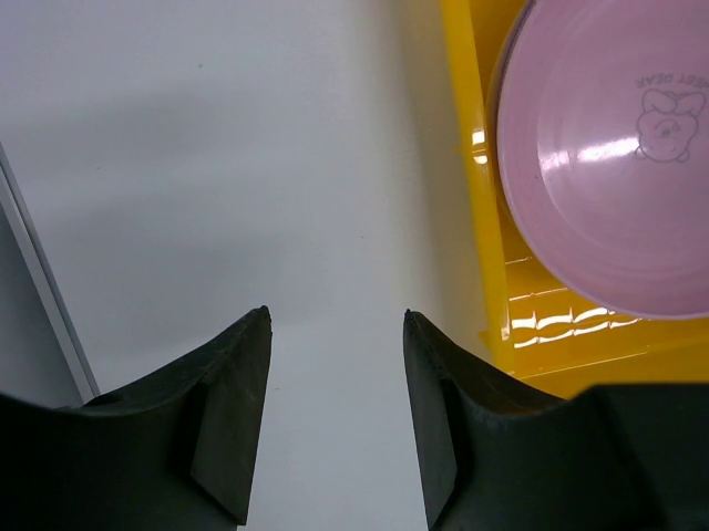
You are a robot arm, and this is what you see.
Measured from the camera, the spot at pixel 320,232 is 284 mm away.
Between the spot at pixel 373,493 and the spot at pixel 177,486, the object deeper in the scene is the spot at pixel 373,493.
Along the optical axis, the spot at pixel 63,340 is offset behind the spot at pixel 432,383 by 209 mm.
Measured from the camera, the spot at pixel 301,146 is 270 mm away.
The spot at pixel 319,53 lies at roughly 256 mm from the camera.
